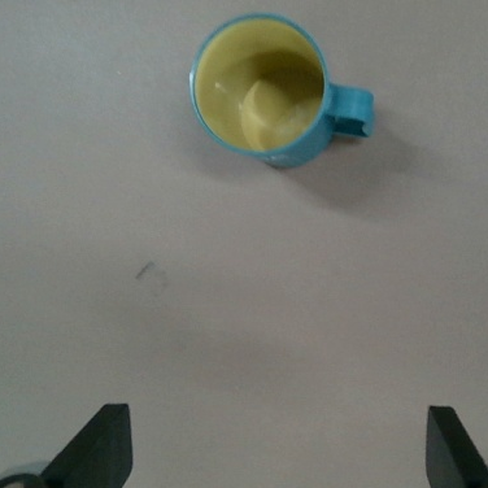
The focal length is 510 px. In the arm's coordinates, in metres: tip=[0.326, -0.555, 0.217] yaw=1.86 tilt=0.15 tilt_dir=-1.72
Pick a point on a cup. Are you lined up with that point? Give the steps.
Cup: pixel (264, 96)
Spot straight below the gripper: (337, 316)
Gap right in the picture ≈ -0.052 m
Gap up in the picture ≈ 0.171 m
Picture right, in the arm's axes = (cos(yaw), sin(yaw)) = (cos(1.86), sin(1.86)) = (-0.285, 0.958)
Picture up, in the arm's axes = (-sin(yaw), cos(yaw)) = (-0.958, -0.285)
Move = gap right × picture right + gap up × picture up = -0.052 × (-0.285, 0.958) + 0.171 × (-0.958, -0.285) = (-0.149, -0.099) m
Goal = tip + move = (0.326, -0.555) + (-0.149, -0.099) = (0.177, -0.654) m
Length of the move = √((-0.149)² + (-0.099)²) = 0.179 m
Lined up (within 0.02 m)? 0.179 ≥ 0.02, so no
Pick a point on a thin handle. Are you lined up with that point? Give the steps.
Thin handle: pixel (351, 109)
Spot straight below the gripper: (337, 316)
Gap right in the picture ≈ 0.018 m
Gap up in the picture ≈ 0.139 m
Picture right, in the arm's axes = (cos(yaw), sin(yaw)) = (cos(1.86), sin(1.86)) = (-0.285, 0.958)
Picture up, in the arm's axes = (-sin(yaw), cos(yaw)) = (-0.958, -0.285)
Move = gap right × picture right + gap up × picture up = 0.018 × (-0.285, 0.958) + 0.139 × (-0.958, -0.285) = (-0.138, -0.022) m
Goal = tip + move = (0.326, -0.555) + (-0.138, -0.022) = (0.188, -0.577) m
Length of the move = √((-0.138)² + (-0.022)²) = 0.140 m
Lined up (within 0.02 m)? 0.140 ≥ 0.02, so no
